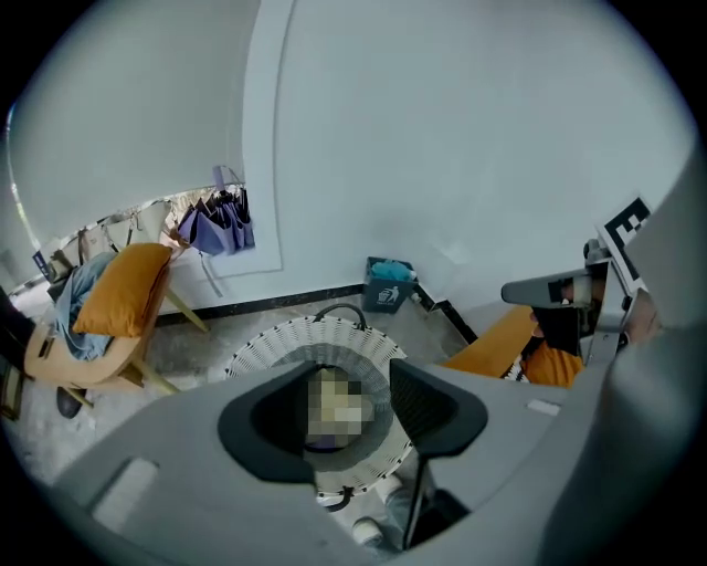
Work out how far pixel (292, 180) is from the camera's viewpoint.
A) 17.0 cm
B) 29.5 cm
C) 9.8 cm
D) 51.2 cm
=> D)
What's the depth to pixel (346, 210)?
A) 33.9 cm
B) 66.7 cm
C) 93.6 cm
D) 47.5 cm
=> B)
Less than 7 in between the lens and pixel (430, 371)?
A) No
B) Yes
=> B)
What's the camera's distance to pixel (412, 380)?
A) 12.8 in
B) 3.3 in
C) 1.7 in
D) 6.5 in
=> B)
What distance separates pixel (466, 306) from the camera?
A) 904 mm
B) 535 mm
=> A)
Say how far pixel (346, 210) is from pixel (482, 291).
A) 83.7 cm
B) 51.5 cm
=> A)
